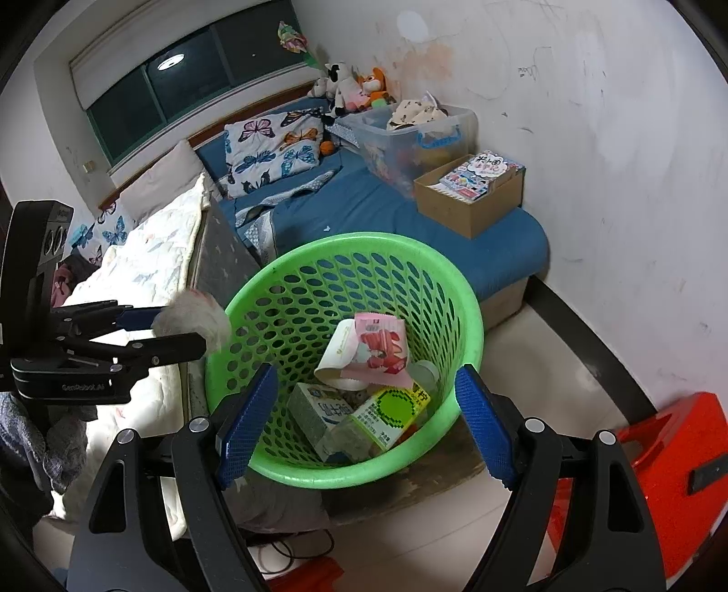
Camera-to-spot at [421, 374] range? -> Roughly 13.6 in
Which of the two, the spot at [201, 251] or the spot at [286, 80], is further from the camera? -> The spot at [286, 80]
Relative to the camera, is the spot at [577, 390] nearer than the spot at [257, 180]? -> Yes
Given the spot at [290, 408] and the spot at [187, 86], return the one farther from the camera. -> The spot at [187, 86]
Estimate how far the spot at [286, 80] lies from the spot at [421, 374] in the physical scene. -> Roughly 95.0 in
